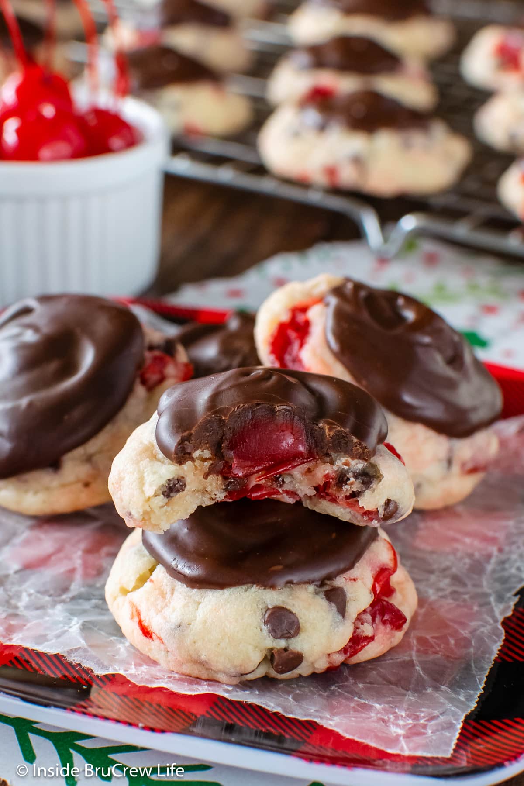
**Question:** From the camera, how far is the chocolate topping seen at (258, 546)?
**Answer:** The distance between the lens and the chocolate topping seen at (258, 546) is 9.4 in.

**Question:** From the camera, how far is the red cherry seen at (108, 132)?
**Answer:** The distance between the lens and the red cherry seen at (108, 132) is 14.7 in.

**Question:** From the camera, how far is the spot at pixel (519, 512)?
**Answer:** The distance between the lens and the spot at pixel (519, 512) is 11.4 in.

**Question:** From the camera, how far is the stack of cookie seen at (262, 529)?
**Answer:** The distance between the lens and the stack of cookie seen at (262, 529) is 9.5 in.

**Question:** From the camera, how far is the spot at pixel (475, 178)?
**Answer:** The distance between the lens and the spot at pixel (475, 178) is 19.2 in.

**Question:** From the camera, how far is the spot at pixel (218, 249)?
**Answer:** The distance between the lens and the spot at pixel (218, 249) is 17.9 in.

